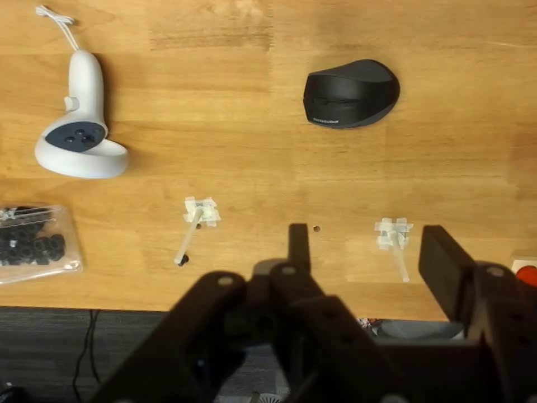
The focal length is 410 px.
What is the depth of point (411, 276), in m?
0.572
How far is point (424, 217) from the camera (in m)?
0.529
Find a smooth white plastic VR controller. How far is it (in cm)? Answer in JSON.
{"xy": [100, 163], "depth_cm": 44.8}
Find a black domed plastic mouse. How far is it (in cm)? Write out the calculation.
Pixel: (352, 91)
Edge pixels: (304, 107), (399, 83)
Span in the image = sqrt((399 - 304)^2 + (107 - 83)^2) = 98 px
Physical span: about 10.4 cm
Distance = focal length * physical span / span in the image = 410 * 10.4 / 98 = 43.5 cm
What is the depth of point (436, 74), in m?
0.450
